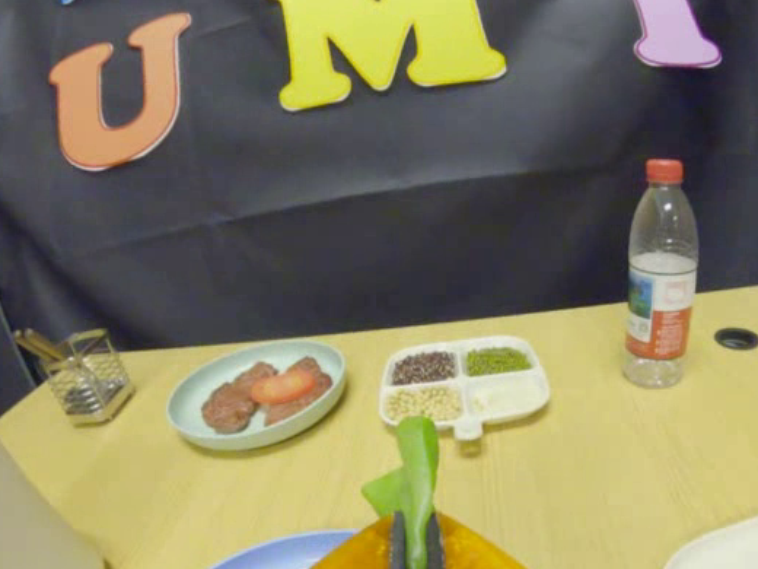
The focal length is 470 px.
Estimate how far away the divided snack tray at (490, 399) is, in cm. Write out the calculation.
Actual span ≈ 16.2 cm
Opposite edges: (379, 399), (547, 381)
Span in the image = √((547 - 379)² + (399 - 381)²) = 169 px
Depth = focal length × actual span / span in the image = 470 × 16.2 / 169 = 45.1 cm
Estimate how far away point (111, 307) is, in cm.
72.7
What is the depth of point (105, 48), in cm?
54.1
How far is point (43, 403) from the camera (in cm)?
52.0
